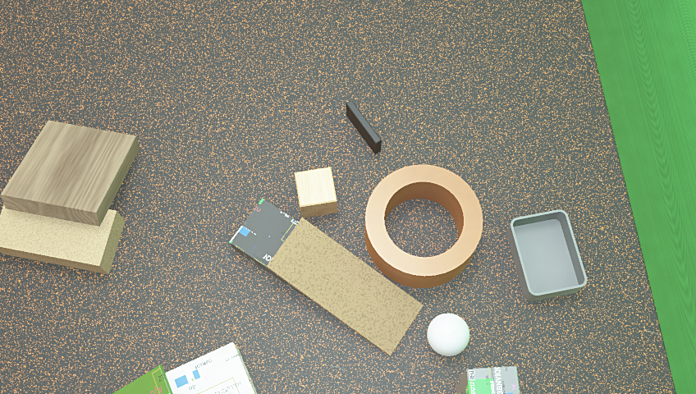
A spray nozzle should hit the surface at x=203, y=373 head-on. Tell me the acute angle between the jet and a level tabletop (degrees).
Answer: 90 degrees
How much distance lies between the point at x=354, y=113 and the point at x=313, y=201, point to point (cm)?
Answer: 11 centimetres
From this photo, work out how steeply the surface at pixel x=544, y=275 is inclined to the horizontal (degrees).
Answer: 0 degrees
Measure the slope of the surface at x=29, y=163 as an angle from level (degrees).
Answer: 22 degrees
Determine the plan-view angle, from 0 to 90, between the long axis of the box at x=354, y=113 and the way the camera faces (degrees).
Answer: 32 degrees
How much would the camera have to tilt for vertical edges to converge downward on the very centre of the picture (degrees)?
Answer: 20 degrees
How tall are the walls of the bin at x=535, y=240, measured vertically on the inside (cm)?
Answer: 2 centimetres
